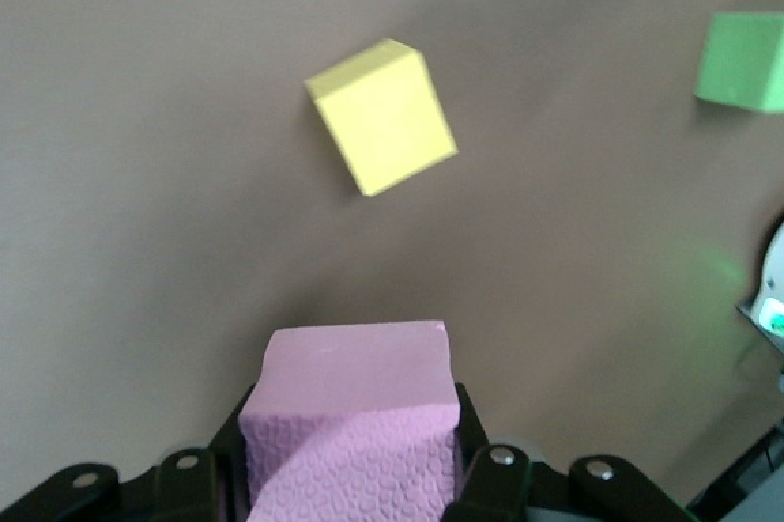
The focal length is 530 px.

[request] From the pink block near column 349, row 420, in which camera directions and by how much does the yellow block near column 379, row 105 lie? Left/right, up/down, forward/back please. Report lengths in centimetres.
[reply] right 0.3 centimeters, up 10.7 centimeters, forward 15.8 centimeters
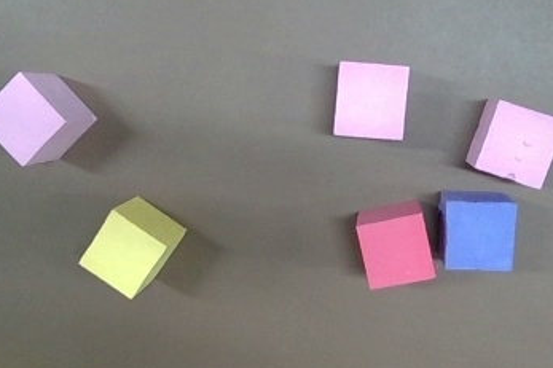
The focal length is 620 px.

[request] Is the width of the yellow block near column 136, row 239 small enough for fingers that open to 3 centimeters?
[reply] nope
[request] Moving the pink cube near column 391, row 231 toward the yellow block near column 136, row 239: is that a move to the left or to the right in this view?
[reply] left
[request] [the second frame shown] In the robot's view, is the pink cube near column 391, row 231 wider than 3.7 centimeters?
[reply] yep
